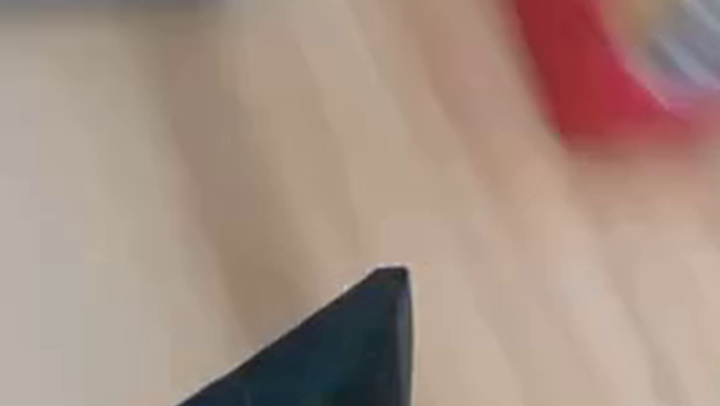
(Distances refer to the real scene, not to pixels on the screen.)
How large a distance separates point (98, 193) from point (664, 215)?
220mm

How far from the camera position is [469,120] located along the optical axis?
345mm

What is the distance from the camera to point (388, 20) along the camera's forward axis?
13.68 inches

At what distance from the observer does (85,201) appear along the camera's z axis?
0.294 m

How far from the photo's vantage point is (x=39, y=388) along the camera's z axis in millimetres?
275

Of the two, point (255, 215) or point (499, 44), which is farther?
point (499, 44)

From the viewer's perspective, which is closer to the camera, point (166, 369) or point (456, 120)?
point (166, 369)

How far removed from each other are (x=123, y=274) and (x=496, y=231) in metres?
0.133

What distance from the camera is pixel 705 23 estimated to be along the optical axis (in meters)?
0.297

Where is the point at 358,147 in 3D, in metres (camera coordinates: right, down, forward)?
(0.001, -0.021, 0.328)

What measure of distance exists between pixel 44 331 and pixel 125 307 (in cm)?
2.3

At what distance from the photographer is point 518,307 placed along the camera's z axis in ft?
1.077

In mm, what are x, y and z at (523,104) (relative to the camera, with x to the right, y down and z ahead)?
(68, -41, 355)

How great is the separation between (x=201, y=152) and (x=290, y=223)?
38 millimetres

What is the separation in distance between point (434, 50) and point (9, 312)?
0.576ft

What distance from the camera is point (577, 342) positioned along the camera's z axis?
1.086ft

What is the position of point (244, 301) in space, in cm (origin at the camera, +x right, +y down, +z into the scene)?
(-3.6, 3.2, 29.9)

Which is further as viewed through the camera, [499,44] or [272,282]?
[499,44]

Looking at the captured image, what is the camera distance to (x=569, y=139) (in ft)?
1.171

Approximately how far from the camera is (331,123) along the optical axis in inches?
12.88

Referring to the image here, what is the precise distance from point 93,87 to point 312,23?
82 mm
